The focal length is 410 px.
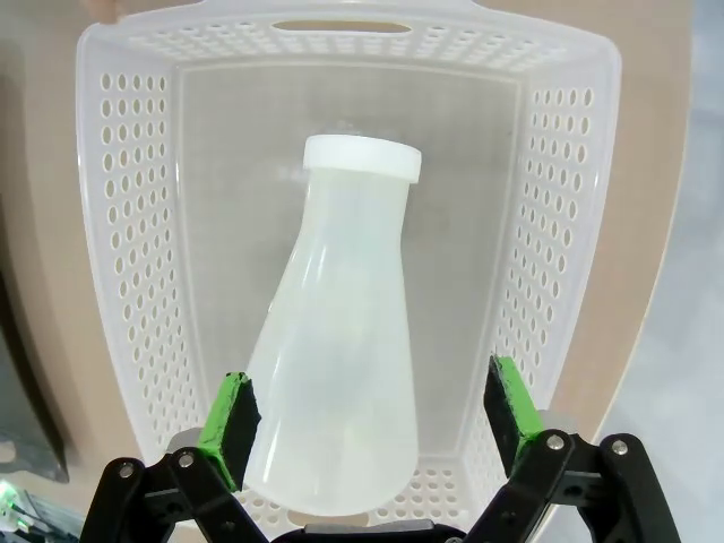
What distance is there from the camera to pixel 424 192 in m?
0.213

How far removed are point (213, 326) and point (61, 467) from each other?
0.771 feet

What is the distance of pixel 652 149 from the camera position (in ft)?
0.653

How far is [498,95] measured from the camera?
0.631 ft

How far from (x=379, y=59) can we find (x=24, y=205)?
25.4 cm

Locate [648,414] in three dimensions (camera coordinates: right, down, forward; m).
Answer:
(0.798, 0.377, 0.908)

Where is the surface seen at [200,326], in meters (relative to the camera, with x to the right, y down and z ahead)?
(-0.103, 0.030, 0.246)

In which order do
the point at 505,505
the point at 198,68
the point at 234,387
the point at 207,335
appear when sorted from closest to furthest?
the point at 505,505, the point at 234,387, the point at 198,68, the point at 207,335

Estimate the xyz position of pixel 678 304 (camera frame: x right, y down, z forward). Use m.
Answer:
(0.820, 0.065, 0.846)

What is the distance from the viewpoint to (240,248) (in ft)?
0.741

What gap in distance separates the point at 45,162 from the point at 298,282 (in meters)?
0.200

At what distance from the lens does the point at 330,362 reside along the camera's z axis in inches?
6.62

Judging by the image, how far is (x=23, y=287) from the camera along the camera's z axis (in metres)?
0.238

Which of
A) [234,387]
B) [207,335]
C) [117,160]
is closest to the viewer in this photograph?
[234,387]

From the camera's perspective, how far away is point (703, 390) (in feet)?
2.434

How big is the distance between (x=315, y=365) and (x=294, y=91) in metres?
0.135

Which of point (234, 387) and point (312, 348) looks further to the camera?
point (312, 348)

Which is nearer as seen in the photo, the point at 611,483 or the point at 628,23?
the point at 611,483

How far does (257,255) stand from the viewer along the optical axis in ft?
0.746

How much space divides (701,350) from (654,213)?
2.886 feet

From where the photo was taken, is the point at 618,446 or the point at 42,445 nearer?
the point at 618,446

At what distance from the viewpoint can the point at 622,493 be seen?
69mm
